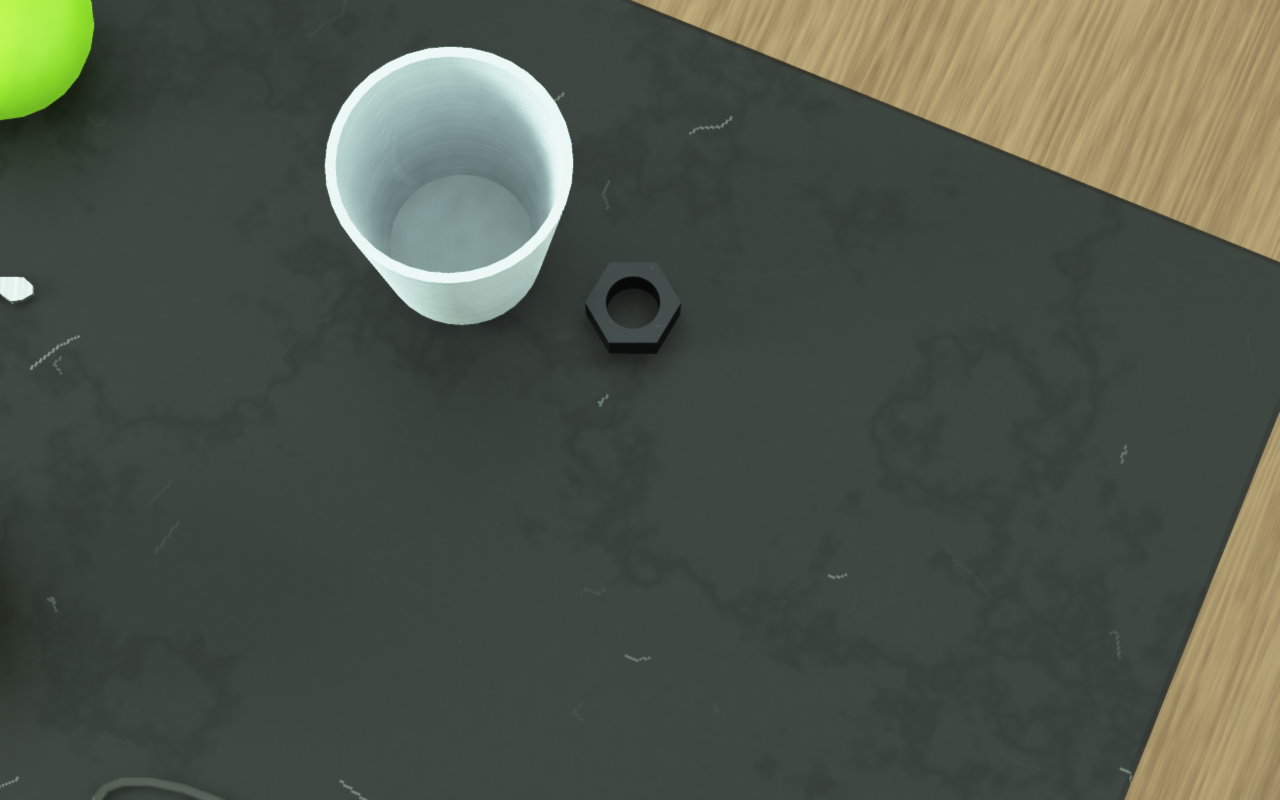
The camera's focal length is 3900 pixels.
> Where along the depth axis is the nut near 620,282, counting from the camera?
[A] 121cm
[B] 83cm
A
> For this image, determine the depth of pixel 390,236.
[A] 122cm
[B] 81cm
A
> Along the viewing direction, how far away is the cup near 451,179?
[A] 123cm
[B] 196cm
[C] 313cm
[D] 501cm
A
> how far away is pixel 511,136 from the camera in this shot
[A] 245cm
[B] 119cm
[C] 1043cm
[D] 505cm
B
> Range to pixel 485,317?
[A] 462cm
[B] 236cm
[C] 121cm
C
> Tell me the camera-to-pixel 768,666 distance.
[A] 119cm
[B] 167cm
A
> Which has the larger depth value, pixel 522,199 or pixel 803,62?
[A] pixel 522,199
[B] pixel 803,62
B
